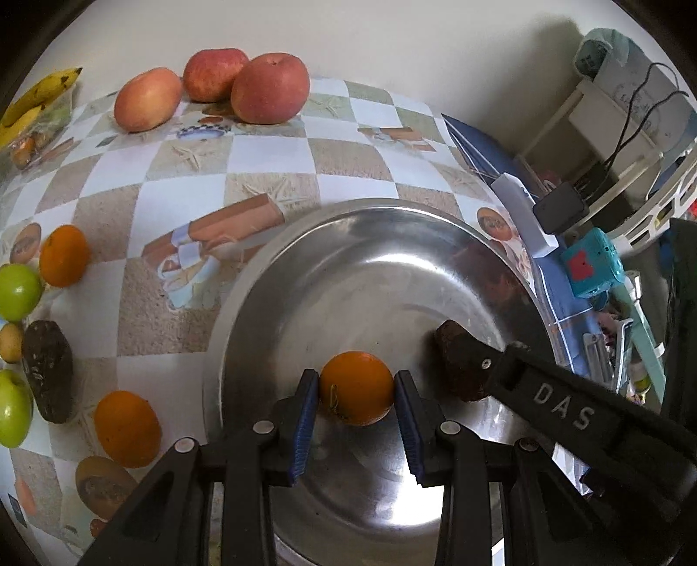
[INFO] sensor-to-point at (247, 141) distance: 18.0 centimeters
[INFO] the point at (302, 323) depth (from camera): 14.1 centimeters
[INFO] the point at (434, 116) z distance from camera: 31.2 centimeters
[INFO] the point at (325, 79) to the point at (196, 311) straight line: 34.6 centimeters
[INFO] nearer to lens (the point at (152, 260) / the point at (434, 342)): the point at (152, 260)
